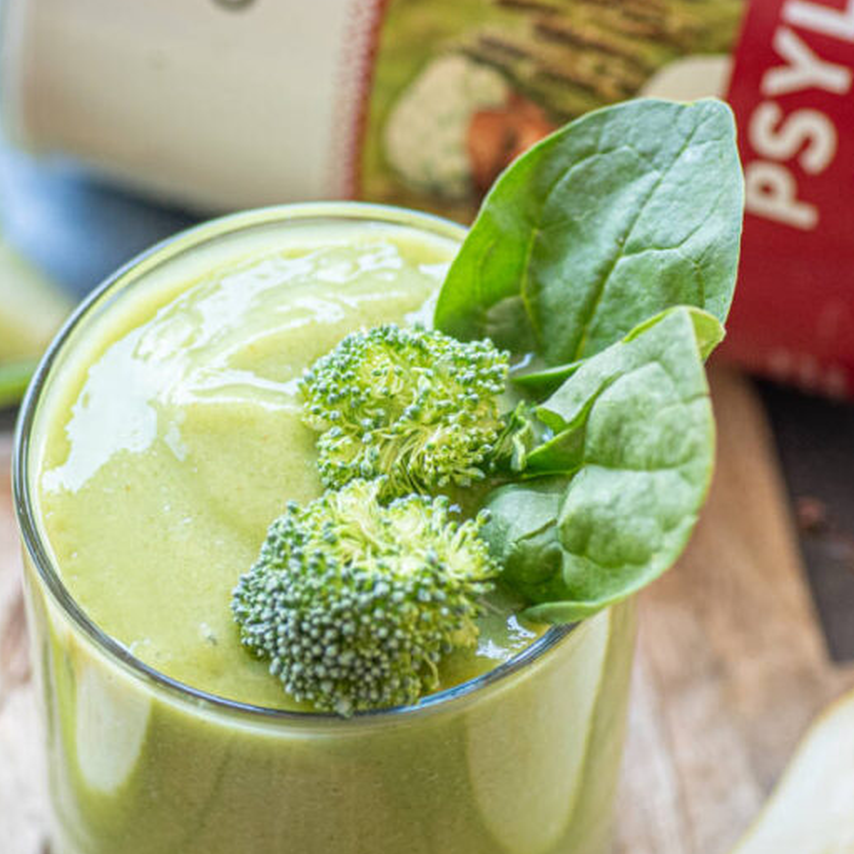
| the glass rim at (50, 565) width estimate | 7.0 cm |
| true width of the broccoli floret at (363, 595) | 3.2 cm |
| camera range to the glass rim at (50, 565) | 36.8 cm |
| measured distance the glass rim at (50, 565) to the clear glass tumbler at (316, 808) | 4.7 cm |
